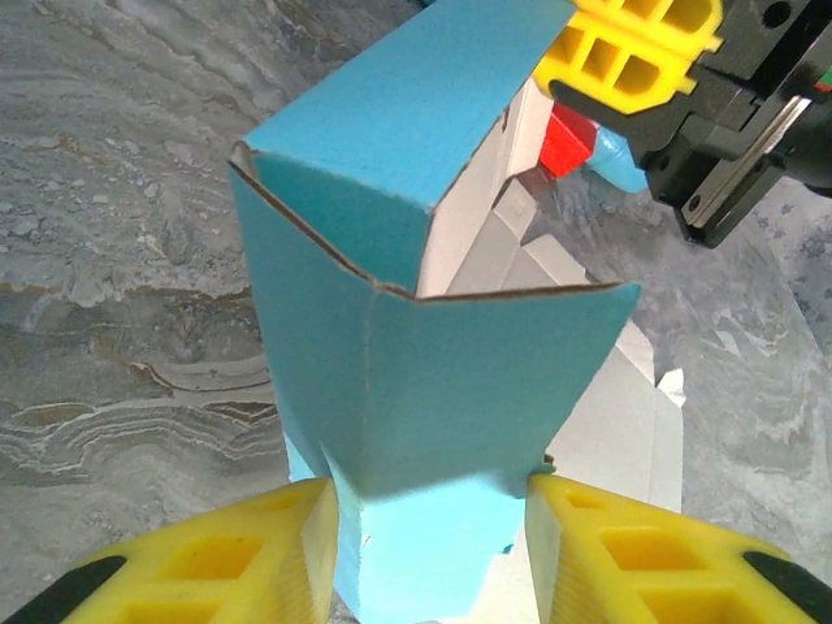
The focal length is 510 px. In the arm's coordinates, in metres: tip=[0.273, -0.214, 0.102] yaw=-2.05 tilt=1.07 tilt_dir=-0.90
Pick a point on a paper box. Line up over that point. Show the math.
Paper box: at (425, 399)
Going straight down, the gripper lands at: (429, 504)
Offset right in the picture ~ -0.021 m
Offset up in the picture ~ 0.008 m
Picture right, in the arm's axes = (cos(yaw), sin(yaw)) = (cos(-2.05), sin(-2.05)) = (-0.461, -0.887)
Picture up, in the arm's axes = (-sin(yaw), cos(yaw)) = (0.887, -0.461)
Move = offset right * picture right + offset up * picture up = -0.021 * (-0.461, -0.887) + 0.008 * (0.887, -0.461) = (0.017, 0.015) m
New position = tip + move = (0.273, -0.214) + (0.017, 0.015) = (0.290, -0.199) m
Distance to move = sqrt(0.017**2 + 0.015**2) = 0.023 m
Lined up already (within 0.02 m)? 0.023 >= 0.02, so no
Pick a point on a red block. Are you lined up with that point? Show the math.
Red block: at (570, 133)
Going straight down, the gripper lands at: (429, 504)
Offset right in the picture ~ 0.146 m
Offset up in the picture ~ 0.230 m
Picture right, in the arm's axes = (cos(yaw), sin(yaw)) = (cos(-2.05), sin(-2.05)) = (-0.461, -0.887)
Picture up, in the arm's axes = (-sin(yaw), cos(yaw)) = (0.887, -0.461)
Move = offset right * picture right + offset up * picture up = 0.146 * (-0.461, -0.887) + 0.230 * (0.887, -0.461) = (0.137, -0.236) m
New position = tip + move = (0.273, -0.214) + (0.137, -0.236) = (0.410, -0.450) m
Distance to move = sqrt(0.137**2 + (-0.236)**2) = 0.273 m
Lined up (within 0.02 m)? 0.273 >= 0.02, so no
